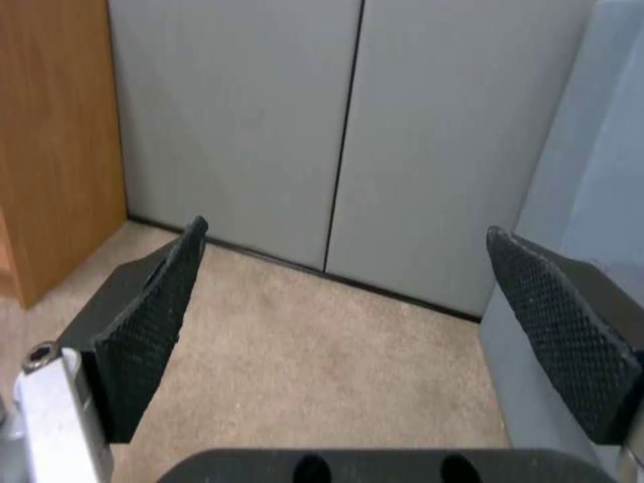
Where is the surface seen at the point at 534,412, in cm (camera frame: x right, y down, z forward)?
(32.9, 19.5, 50.3)

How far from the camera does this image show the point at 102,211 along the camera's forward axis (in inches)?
30.40

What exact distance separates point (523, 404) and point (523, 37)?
0.481m

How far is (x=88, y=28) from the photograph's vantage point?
657mm

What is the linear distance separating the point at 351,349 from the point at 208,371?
268 millimetres

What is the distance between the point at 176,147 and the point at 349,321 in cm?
50.3

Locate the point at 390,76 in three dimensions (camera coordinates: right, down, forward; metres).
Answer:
(0.134, -0.248, 0.642)

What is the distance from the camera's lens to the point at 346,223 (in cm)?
76.6

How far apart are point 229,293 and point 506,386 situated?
56.2cm

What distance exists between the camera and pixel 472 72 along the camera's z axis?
2.020 feet

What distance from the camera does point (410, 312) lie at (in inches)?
30.35

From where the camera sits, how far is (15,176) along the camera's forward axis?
554 mm

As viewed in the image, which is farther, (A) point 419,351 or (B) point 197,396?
(A) point 419,351

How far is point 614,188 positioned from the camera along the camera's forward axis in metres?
0.470

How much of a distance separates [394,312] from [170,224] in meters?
0.586

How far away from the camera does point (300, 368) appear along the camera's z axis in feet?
1.952

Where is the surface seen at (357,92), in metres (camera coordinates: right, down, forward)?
(0.071, -0.232, 0.662)

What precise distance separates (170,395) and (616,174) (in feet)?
2.341

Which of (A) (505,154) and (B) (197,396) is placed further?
(A) (505,154)

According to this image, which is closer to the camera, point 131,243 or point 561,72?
point 561,72

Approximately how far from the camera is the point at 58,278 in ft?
2.159
